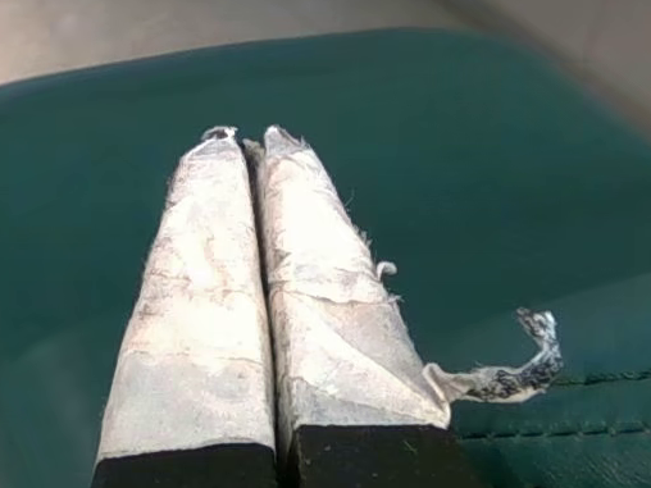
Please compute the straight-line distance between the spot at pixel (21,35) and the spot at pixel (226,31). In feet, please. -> 1.6 ft
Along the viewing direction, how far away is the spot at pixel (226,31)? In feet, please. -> 6.4 ft
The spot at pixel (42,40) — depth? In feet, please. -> 5.9 ft
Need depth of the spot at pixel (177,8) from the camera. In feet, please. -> 6.6 ft
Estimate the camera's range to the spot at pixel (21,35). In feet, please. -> 5.9 ft
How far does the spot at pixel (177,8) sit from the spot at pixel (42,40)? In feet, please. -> 1.2 ft
